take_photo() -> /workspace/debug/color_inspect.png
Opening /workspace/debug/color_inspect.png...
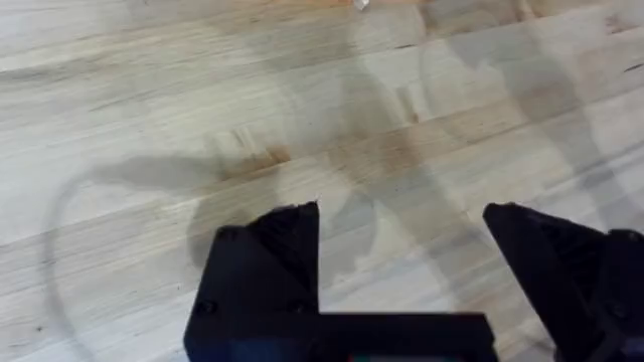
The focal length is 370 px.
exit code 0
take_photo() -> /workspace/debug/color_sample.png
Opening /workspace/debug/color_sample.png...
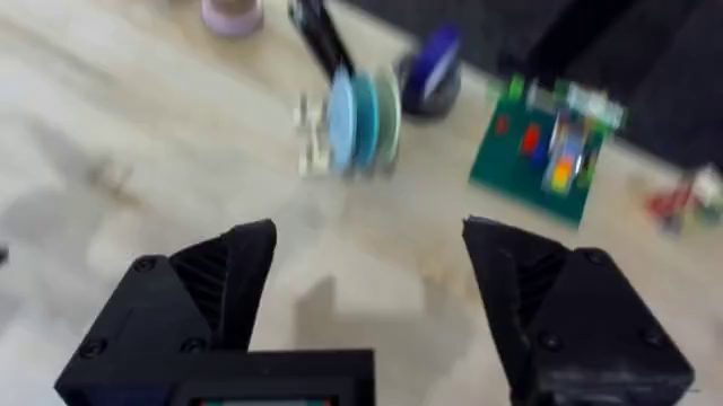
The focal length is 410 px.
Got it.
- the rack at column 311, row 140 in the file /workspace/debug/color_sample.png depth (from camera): 536 millimetres
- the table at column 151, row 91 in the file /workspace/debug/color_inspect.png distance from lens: 340 millimetres
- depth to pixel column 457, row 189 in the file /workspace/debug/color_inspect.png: 448 millimetres
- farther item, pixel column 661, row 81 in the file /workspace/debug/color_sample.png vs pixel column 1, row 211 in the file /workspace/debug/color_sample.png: pixel column 661, row 81 in the file /workspace/debug/color_sample.png
